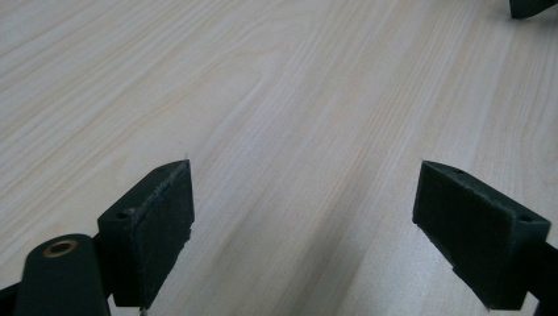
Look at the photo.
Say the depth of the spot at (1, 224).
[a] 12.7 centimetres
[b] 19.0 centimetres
[a]
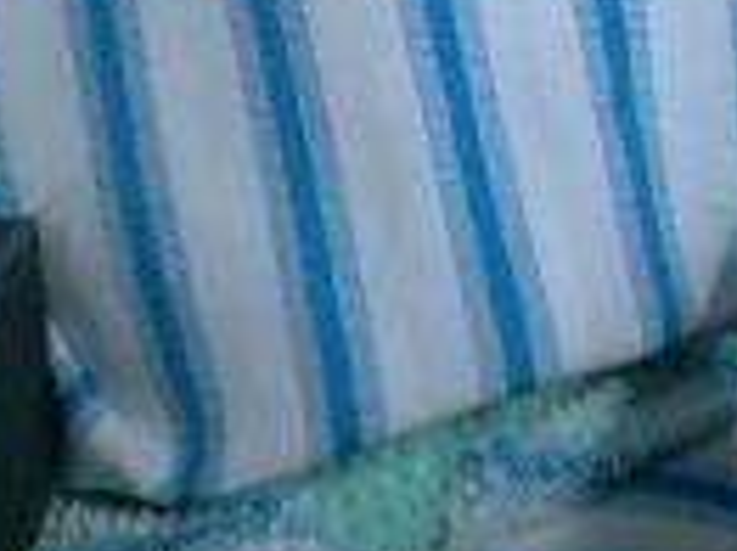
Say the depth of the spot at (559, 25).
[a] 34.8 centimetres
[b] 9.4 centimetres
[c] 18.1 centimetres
[b]
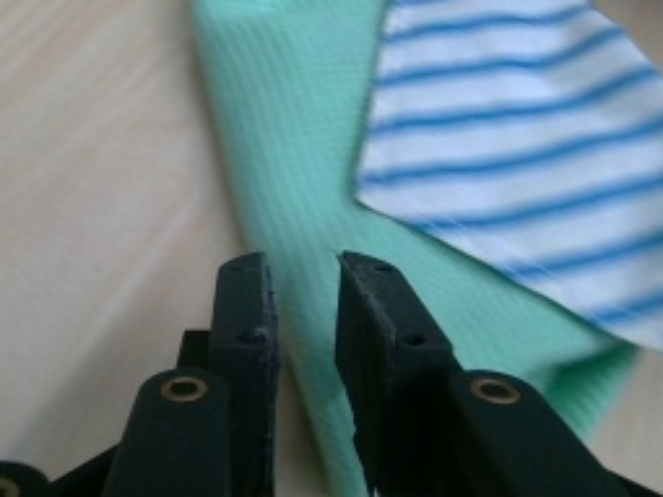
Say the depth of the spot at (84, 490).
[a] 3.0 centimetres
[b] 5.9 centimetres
[b]
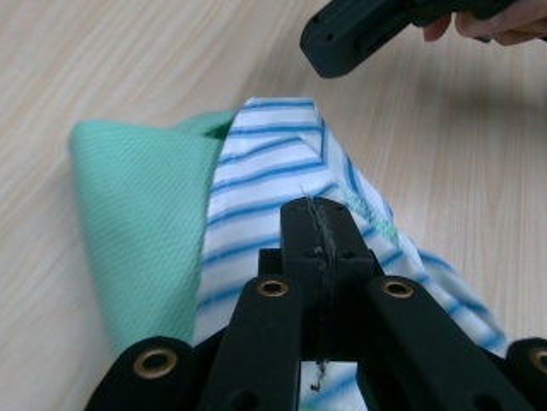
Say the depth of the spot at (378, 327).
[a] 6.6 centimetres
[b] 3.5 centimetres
[a]
